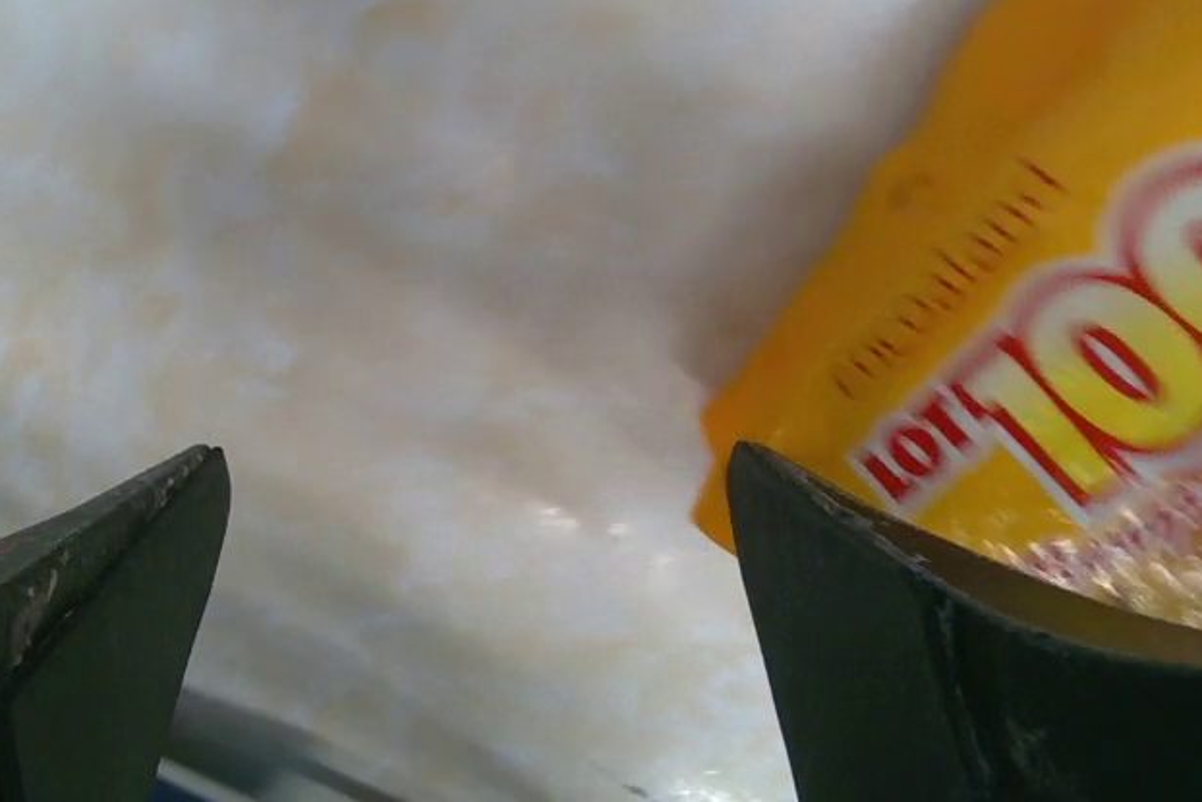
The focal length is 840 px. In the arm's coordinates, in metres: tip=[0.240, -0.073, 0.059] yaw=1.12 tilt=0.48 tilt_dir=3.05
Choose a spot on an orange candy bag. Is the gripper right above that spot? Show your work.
Orange candy bag: pixel (1110, 339)
Where the gripper would land: (515, 354)
Error right in the picture ≈ 0.093 m
Error up in the picture ≈ 0.033 m
Picture right, in the arm's axes = (cos(yaw), sin(yaw)) = (cos(1.12), sin(1.12)) = (0.436, 0.900)
Picture up, in the arm's axes = (-sin(yaw), cos(yaw)) = (-0.900, 0.436)
Move = error right × picture right + error up × picture up = 0.093 × (0.436, 0.900) + 0.033 × (-0.900, 0.436) = (0.011, 0.098) m
New position = tip + move = (0.240, -0.073) + (0.011, 0.098) = (0.251, 0.025) m
Length of the move = √(0.011² + 0.098²) = 0.099 m
Lined up (within 0.02 m)? 0.099 ≥ 0.02, so no
